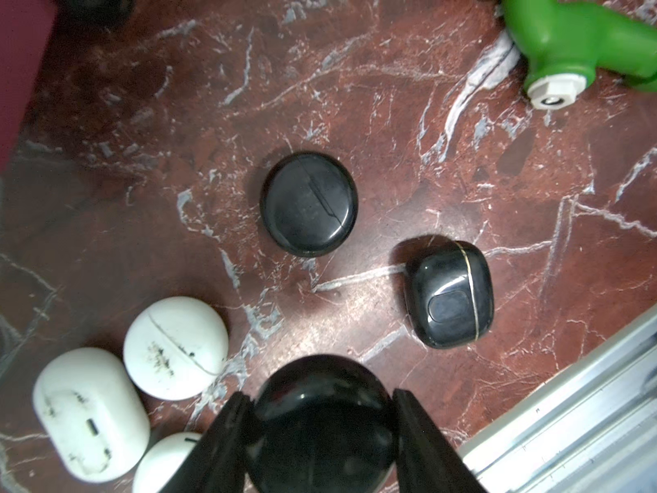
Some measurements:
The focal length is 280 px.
nearer the camera? the glossy black earphone case @ x=321, y=431 or the squarish black case @ x=449, y=295 the glossy black earphone case
What is the depth value of the spot at pixel x=62, y=56? 5.0 inches
If I'm looking through this camera, how far away is the round black case @ x=309, y=203? 5.1 inches
Determine whether the spot at pixel x=370, y=27 is positioned at a distance of less than 2.8 inches from the camera. True or false? false
